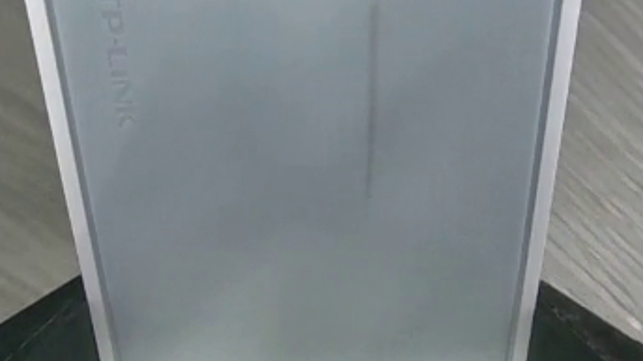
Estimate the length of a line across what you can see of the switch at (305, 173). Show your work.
True size ~ 6.8 cm
Edges: (61, 177), (555, 170)
Size in pixels = sqrt((555 - 61)**2 + (177 - 170)**2) = 494 px
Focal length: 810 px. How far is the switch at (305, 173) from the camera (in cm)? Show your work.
Distance from the camera = focal length * true size / size in pixels = 810 * 6.8 / 494 = 11.1 cm
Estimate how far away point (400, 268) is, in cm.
12.0
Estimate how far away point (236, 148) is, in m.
0.110
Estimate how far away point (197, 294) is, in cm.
12.2
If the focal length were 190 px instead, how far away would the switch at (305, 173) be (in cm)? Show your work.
Distance from the camera = focal length * true size / size in pixels = 190 * 6.8 / 494 = 2.6 cm
